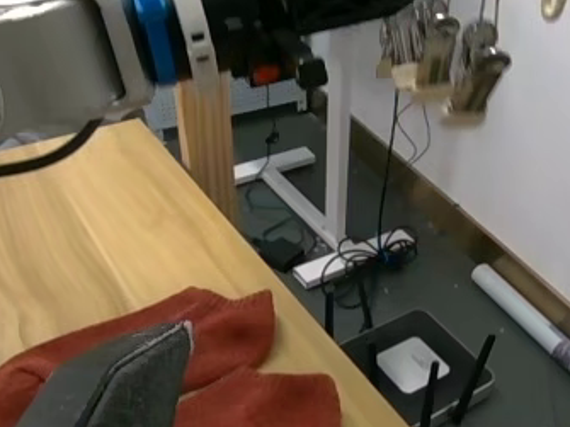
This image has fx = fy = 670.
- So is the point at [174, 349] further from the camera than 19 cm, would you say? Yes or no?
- No
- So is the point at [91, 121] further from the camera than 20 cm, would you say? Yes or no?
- Yes
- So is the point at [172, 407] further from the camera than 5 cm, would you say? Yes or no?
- Yes
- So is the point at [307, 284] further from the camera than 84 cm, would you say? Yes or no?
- Yes
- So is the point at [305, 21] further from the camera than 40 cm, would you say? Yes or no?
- No
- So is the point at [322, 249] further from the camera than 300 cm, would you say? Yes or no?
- No
